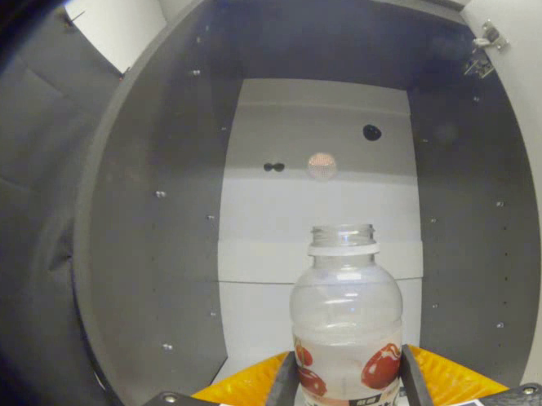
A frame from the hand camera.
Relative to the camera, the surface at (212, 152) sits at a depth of 41.0 cm.
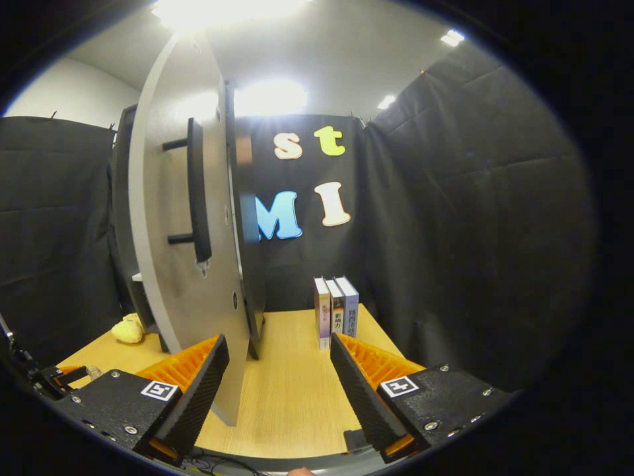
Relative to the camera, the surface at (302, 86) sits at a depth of 214.5 cm.
